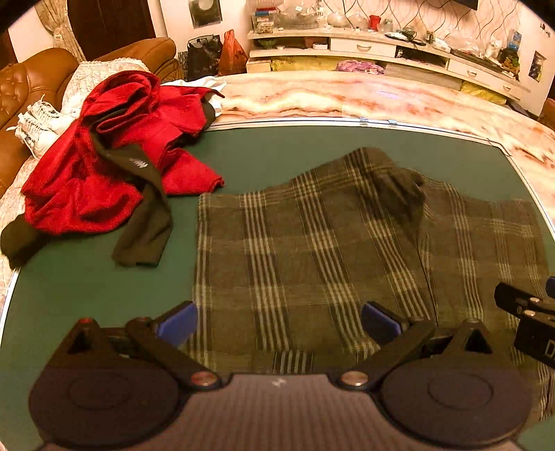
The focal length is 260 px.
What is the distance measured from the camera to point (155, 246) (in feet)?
0.793

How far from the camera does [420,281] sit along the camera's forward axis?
0.198m

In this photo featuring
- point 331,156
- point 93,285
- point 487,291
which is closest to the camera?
point 487,291

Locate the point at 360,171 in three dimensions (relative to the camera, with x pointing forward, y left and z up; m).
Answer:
(0.235, -0.078, 0.059)

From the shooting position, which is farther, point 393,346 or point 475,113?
point 475,113

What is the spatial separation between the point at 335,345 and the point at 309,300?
4.2cm

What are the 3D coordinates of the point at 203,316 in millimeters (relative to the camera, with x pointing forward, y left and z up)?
(186, 61, -67)

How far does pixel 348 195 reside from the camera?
9.50 inches

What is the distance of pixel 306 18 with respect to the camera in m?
1.345

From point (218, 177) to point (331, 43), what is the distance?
1752 millimetres

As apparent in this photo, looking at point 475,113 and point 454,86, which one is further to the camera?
point 454,86

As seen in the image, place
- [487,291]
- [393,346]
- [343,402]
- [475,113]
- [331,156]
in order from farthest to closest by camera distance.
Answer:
[475,113], [331,156], [487,291], [393,346], [343,402]

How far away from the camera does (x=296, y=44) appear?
4.923ft

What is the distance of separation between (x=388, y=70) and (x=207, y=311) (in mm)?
1968

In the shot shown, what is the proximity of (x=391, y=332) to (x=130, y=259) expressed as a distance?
0.247 metres

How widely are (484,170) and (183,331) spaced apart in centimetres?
43.8

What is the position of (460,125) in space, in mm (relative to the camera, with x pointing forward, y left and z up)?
(396, -373, 222)

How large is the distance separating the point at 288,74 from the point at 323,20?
4.948ft

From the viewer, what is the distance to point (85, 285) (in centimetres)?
22.5

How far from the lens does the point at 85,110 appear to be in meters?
0.262

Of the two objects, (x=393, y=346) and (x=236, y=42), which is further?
(x=236, y=42)

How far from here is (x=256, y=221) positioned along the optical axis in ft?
0.832

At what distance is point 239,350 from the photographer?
0.174m
